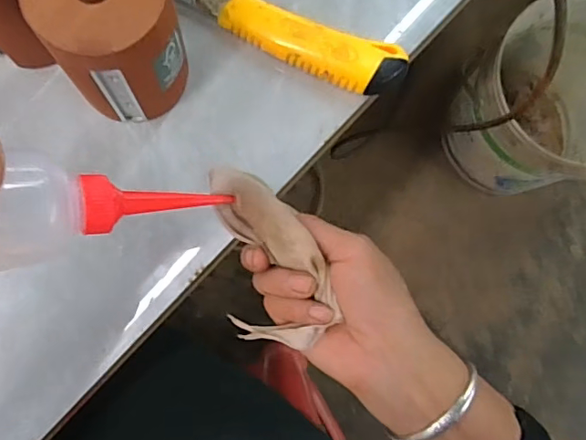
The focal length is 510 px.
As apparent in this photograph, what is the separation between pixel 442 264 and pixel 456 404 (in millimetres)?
878

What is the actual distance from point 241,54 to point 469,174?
86.7cm

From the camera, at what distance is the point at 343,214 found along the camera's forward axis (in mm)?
1103

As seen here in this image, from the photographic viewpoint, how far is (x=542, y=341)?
113.7cm

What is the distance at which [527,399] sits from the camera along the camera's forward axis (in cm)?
110.7

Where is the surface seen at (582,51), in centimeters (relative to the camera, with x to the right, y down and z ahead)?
(56.9, -32.9, 109.5)

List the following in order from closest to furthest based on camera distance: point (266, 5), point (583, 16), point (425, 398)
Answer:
point (425, 398)
point (266, 5)
point (583, 16)

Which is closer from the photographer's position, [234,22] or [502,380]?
[234,22]

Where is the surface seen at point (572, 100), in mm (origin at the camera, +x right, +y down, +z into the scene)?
(579, -244, 1142)

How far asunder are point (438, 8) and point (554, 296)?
0.952 meters

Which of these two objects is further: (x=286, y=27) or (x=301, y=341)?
(x=286, y=27)

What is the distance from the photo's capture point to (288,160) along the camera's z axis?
14.57 inches

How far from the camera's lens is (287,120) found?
1.234 feet

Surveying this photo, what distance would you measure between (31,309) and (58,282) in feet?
0.084

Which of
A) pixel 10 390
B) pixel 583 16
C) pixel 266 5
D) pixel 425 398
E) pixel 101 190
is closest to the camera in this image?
pixel 101 190

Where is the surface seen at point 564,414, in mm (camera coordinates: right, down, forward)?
(578, 420, 1117)

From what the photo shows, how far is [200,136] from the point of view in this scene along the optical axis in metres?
0.370

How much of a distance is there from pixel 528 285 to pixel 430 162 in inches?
13.49

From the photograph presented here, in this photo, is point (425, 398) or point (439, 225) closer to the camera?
point (425, 398)

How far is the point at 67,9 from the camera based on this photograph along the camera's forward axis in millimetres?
270

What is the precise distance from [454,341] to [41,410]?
3.052 feet

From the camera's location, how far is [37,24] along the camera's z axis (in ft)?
0.875

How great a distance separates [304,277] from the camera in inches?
11.11
